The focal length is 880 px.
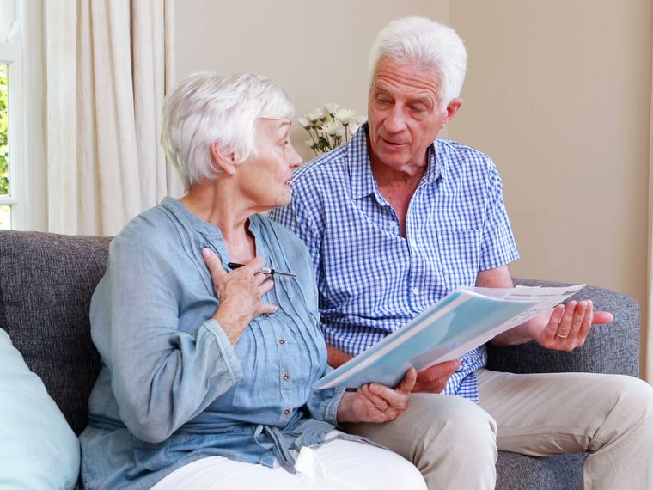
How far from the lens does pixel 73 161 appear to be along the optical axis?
268cm

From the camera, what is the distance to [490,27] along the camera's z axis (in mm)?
3612

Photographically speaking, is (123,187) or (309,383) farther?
(123,187)

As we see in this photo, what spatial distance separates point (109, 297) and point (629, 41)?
2341 millimetres

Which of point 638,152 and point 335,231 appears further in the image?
point 638,152

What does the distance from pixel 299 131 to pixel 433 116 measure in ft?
4.64

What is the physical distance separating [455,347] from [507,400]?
1.53 feet

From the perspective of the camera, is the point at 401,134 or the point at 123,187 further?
the point at 123,187

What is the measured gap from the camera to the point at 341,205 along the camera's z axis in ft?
6.38

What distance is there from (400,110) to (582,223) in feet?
5.20

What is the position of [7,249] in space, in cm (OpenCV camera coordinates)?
(-60, 1, 169)

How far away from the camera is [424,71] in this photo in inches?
78.8

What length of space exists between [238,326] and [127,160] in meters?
1.38

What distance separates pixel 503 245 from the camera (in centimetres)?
211

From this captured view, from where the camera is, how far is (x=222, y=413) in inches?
59.6

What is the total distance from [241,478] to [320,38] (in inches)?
92.8

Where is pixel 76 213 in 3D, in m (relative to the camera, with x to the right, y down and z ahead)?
(-0.75, -0.09, 2.71)

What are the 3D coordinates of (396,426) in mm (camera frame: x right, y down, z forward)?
(135, 350, 1694)

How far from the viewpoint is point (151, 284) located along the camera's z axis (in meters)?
1.43

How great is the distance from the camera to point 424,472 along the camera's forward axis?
5.39 feet

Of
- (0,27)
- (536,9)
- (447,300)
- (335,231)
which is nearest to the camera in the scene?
(447,300)

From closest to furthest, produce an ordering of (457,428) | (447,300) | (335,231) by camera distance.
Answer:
(447,300)
(457,428)
(335,231)

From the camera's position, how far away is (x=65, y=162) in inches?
105
